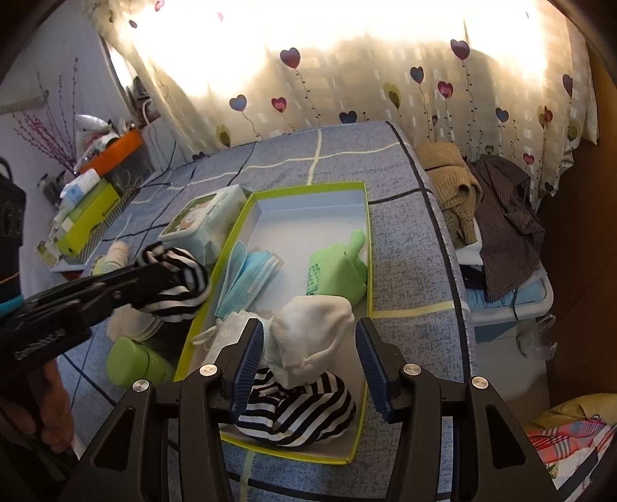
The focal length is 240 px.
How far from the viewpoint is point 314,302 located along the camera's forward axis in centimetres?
14.8

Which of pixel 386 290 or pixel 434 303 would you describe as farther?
pixel 386 290

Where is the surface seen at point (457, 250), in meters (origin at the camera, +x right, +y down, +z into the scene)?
(0.334, -0.027, 0.455)

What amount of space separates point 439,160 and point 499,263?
0.292m

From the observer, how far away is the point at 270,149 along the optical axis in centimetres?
49.3

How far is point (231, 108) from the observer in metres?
0.508

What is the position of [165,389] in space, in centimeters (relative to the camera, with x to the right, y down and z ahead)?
(-5.2, 4.6, 6.7)

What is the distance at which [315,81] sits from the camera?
484 millimetres

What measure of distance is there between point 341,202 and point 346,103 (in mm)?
398

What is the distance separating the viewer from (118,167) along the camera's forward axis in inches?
24.12

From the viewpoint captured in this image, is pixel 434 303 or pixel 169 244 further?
pixel 169 244

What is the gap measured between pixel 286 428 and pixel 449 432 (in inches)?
4.60

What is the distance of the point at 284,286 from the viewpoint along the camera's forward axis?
240 mm

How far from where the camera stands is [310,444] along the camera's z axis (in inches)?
4.97

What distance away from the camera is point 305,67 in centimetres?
46.0

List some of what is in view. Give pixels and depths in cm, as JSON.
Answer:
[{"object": "green case", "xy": [131, 363], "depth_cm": 15.2}, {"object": "white sock", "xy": [312, 336], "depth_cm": 13.7}, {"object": "white mask", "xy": [228, 336], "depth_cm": 18.4}, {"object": "green cloth", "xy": [336, 270], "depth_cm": 19.8}]

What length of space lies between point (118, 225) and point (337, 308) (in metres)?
0.664

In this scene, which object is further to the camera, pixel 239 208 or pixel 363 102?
pixel 363 102
